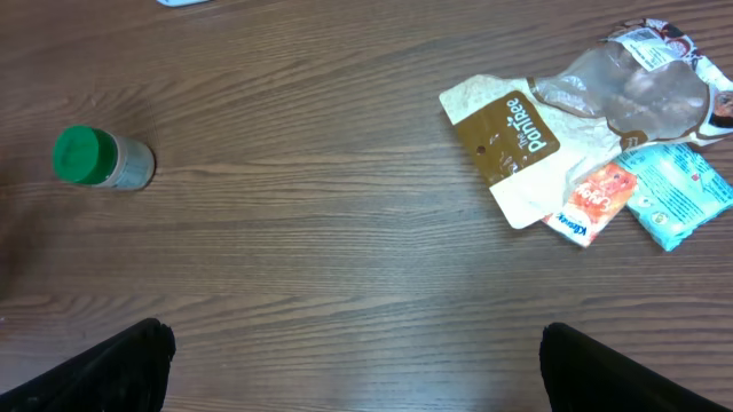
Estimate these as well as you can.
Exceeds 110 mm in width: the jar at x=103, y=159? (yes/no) no
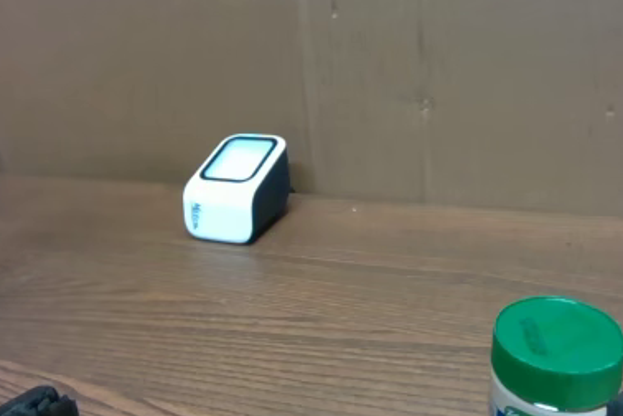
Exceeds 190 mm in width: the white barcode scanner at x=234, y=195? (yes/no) no
